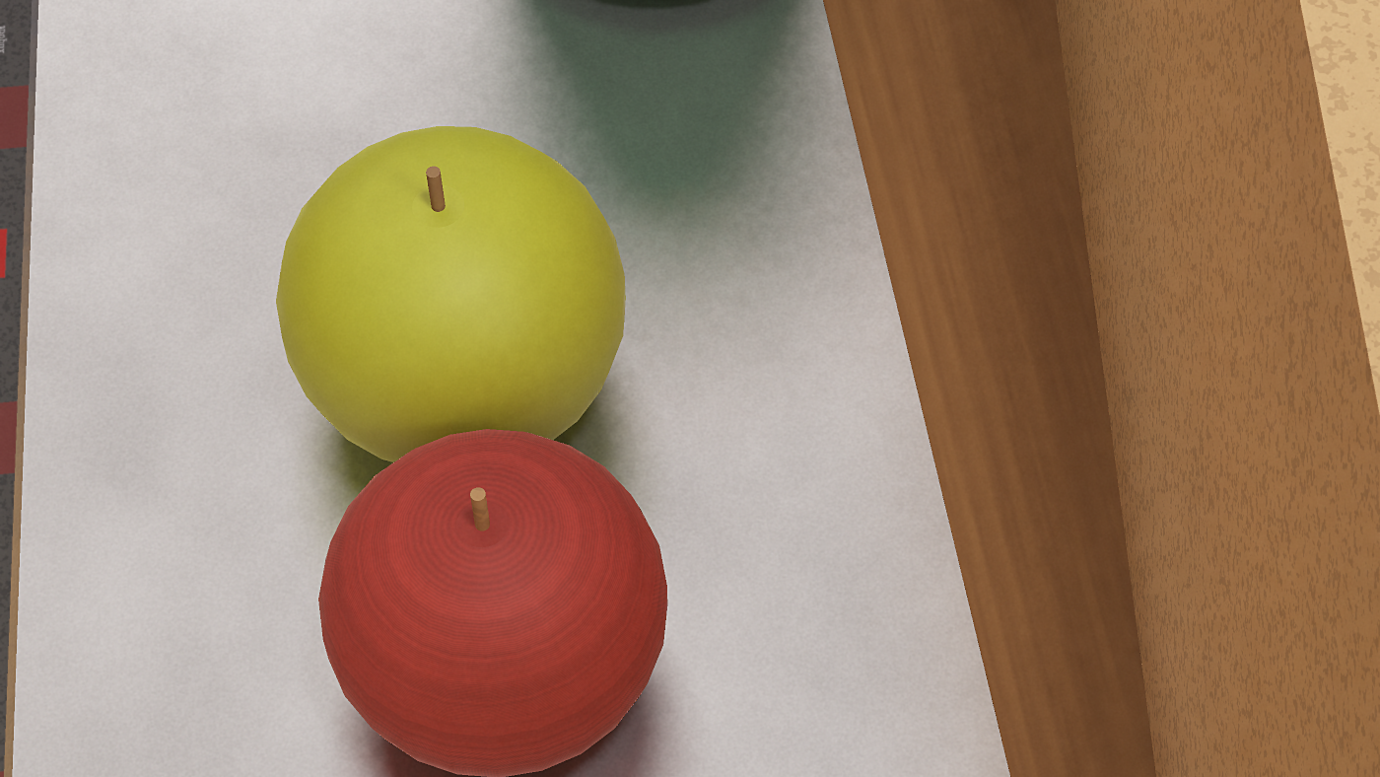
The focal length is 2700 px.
Input: In this picture, how far from the camera is the spot at pixel [759, 40]?
Output: 57.2cm
Input: Compare the depth of the spot at pixel [1232, 659] and the spot at pixel [1043, 477]. Which is farther?
Output: the spot at pixel [1043, 477]
Input: From where this photo was taken, how far away is the spot at pixel [91, 652]?
Output: 49.8cm
